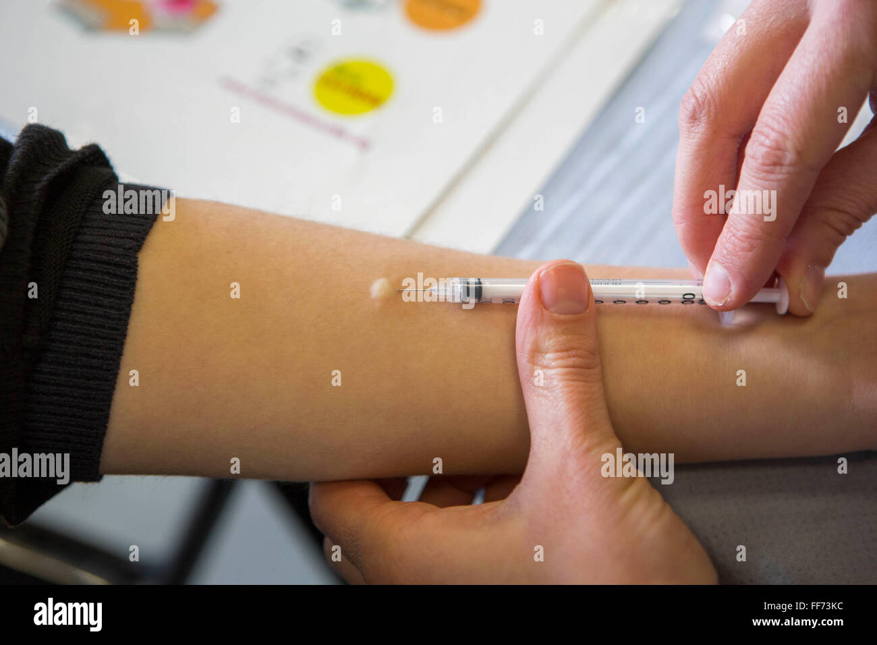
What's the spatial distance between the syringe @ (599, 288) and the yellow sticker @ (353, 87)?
0.129 m
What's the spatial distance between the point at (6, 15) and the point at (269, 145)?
0.124 m
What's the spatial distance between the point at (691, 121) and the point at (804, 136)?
0.037 m
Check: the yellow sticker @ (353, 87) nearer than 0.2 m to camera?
no
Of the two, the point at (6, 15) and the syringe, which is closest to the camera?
the syringe
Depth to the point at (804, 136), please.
0.211 m
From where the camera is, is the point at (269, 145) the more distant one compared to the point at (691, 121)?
yes
